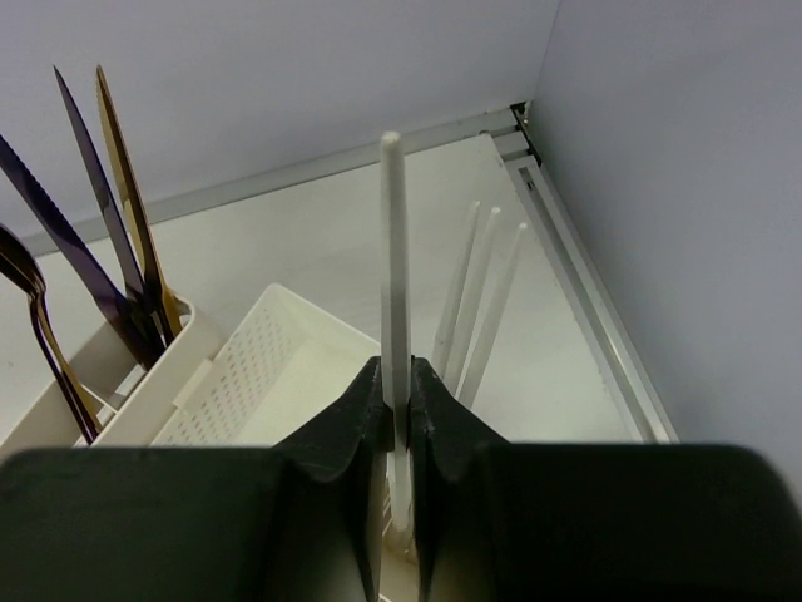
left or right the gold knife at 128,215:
left
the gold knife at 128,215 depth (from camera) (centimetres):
21.8
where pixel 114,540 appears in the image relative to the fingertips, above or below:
below
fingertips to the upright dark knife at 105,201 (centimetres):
15.5
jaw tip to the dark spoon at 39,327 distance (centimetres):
17.9
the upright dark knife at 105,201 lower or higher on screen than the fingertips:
higher
